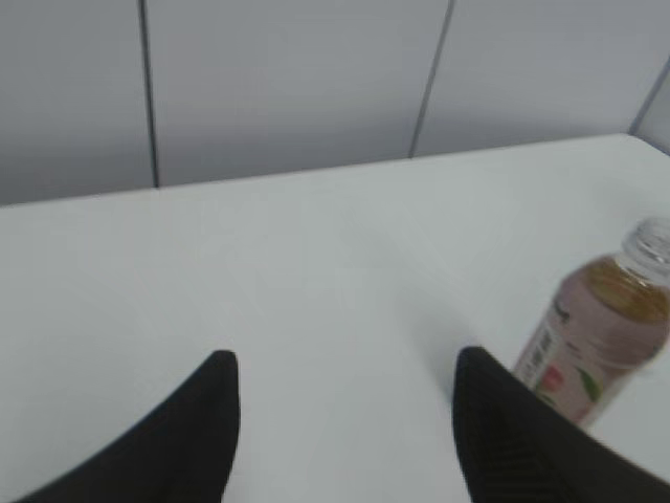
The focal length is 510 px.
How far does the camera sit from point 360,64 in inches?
27.07

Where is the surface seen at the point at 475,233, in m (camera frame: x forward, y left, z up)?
(0.608, -0.166, 0.001)

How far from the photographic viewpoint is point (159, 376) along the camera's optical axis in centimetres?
39.9

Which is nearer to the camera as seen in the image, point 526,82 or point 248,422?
point 248,422

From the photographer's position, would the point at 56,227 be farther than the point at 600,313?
Yes

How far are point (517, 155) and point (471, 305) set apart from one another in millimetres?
374

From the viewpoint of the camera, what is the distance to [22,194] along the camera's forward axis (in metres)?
0.618

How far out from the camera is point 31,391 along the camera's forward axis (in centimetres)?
37.7

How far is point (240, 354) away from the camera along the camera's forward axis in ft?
1.393

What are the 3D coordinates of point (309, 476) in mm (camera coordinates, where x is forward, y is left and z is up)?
(351, 17, -164)

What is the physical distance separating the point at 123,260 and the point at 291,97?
1.022ft

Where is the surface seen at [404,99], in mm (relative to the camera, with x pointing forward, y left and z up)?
(753, -101, 197)

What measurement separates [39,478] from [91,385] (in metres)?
0.072

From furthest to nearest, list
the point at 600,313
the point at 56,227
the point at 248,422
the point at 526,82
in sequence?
the point at 526,82 > the point at 56,227 > the point at 248,422 > the point at 600,313

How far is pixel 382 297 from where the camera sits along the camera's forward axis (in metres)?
0.500

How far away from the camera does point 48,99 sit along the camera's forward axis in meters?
0.568

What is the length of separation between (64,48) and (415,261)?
0.432 m

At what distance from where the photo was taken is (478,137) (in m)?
0.857

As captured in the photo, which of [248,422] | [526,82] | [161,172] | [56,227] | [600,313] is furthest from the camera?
[526,82]

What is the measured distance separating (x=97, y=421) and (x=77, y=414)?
0.63 inches

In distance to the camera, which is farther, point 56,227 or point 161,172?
point 161,172

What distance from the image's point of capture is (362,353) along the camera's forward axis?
0.441 meters

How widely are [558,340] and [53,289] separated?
40.9 cm
